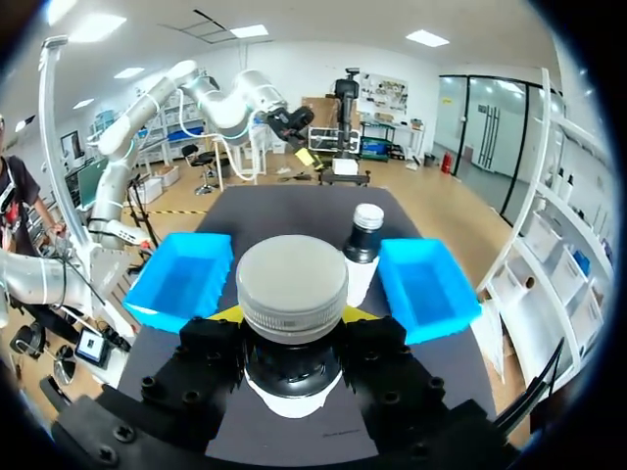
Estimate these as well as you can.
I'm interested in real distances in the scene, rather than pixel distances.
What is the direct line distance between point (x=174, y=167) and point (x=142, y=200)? ~0.81 m
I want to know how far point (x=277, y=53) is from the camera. ~3.04 m
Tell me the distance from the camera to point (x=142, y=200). ~2.25 m
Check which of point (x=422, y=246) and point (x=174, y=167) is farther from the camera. Point (x=174, y=167)
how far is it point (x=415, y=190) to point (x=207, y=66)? ~4.75 m
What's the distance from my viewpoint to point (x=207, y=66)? ~3.05 m
